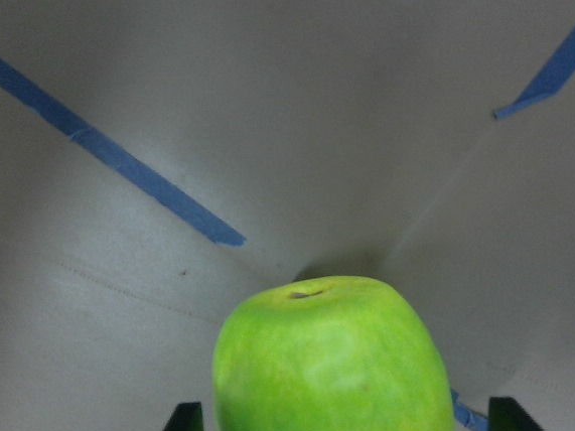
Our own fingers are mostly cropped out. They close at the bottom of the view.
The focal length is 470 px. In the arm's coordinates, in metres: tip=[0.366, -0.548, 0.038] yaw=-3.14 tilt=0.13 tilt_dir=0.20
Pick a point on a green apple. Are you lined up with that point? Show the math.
Green apple: pixel (331, 387)
Spot straight below the gripper: (342, 410)
Error right in the image ≈ -0.001 m
Error up in the image ≈ 0.023 m
Image right, in the arm's axes = (cos(yaw), sin(yaw)) = (cos(-3.14), sin(-3.14)) = (-1.000, -0.002)
Image up, in the arm's axes = (-sin(yaw), cos(yaw)) = (0.002, -1.000)
Move = error right × image right + error up × image up = -0.001 × (-1.000, -0.002) + 0.023 × (0.002, -1.000) = (0.001, -0.023) m
Target = tip + move = (0.366, -0.548) + (0.001, -0.023) = (0.367, -0.571) m
Length of the move = √(0.001² + (-0.023)²) = 0.023 m
Lined up (within 0.02 m)? 0.023 ≥ 0.02, so no
